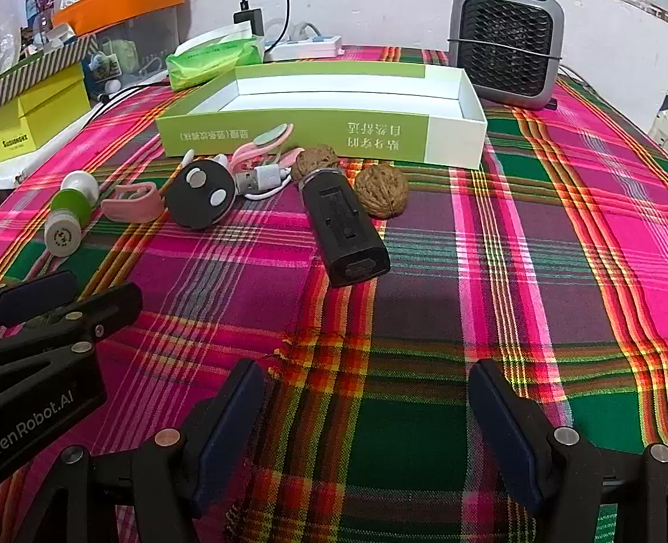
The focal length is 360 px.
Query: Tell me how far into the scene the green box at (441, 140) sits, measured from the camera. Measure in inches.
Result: 8.1
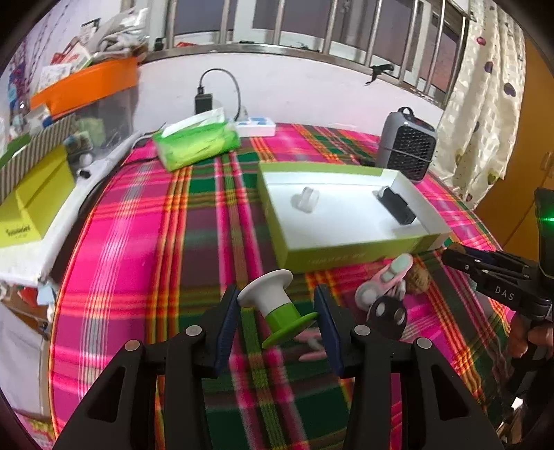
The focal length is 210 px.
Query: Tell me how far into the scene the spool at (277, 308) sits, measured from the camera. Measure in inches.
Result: 4.0
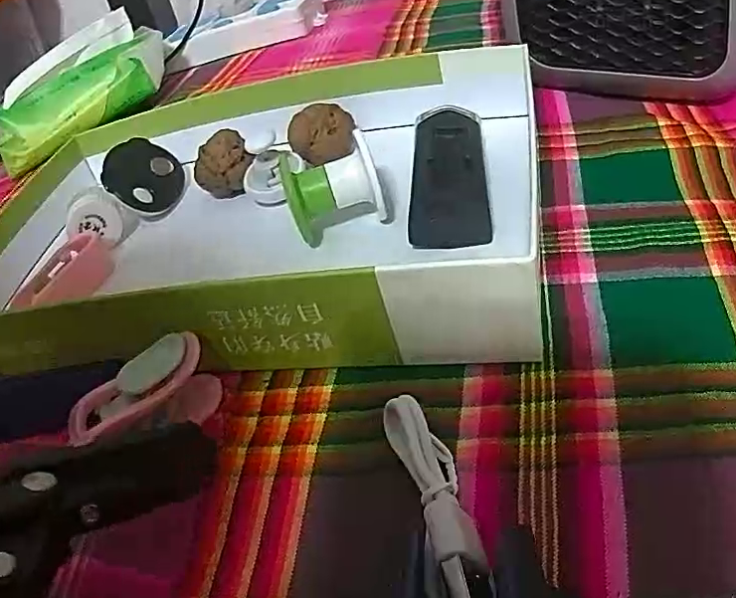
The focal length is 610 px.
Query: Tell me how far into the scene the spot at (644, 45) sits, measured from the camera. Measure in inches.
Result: 8.9
